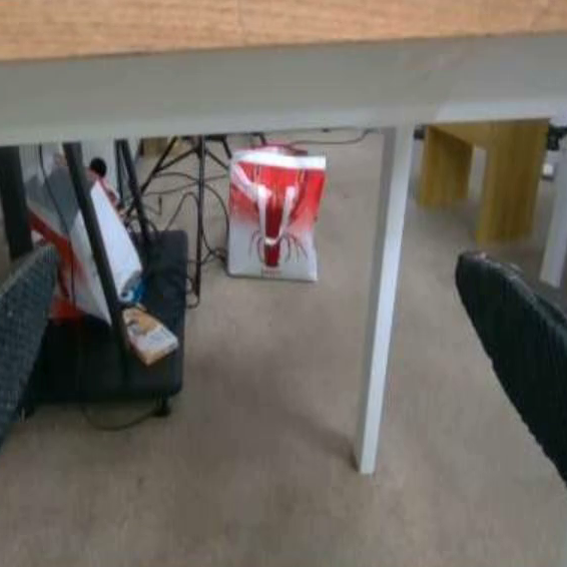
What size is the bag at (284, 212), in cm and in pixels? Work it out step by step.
True span ≈ 26.8 cm
Endpoints: (230, 208), (316, 215)
Apparent span = √((316 - 230)² + (215 - 208)²) = 86 px
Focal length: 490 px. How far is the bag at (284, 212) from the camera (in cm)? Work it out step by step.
Depth = focal length · true span / apparent span = 490 · 26.8 / 86 = 152.7 cm
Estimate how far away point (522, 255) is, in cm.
166.5
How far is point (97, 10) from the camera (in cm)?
15.6
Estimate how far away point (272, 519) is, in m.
0.906
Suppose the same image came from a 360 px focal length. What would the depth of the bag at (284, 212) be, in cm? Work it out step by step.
Depth = focal length · true span / apparent span = 360 · 26.8 / 86 = 112.2 cm
